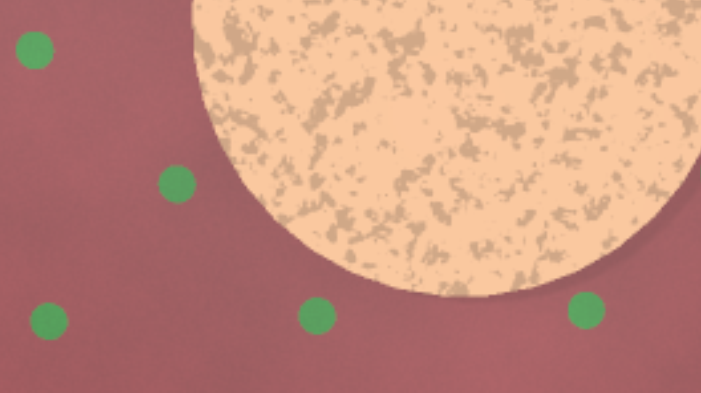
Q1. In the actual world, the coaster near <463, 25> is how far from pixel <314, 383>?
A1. approx. 6.9 cm

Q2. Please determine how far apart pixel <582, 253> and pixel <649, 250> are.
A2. approx. 1.3 cm

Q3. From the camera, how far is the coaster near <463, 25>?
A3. approx. 18.2 cm

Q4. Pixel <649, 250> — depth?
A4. approx. 18.2 cm

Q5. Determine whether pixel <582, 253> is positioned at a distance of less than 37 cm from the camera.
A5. yep

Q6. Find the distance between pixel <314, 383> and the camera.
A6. approx. 19.3 cm

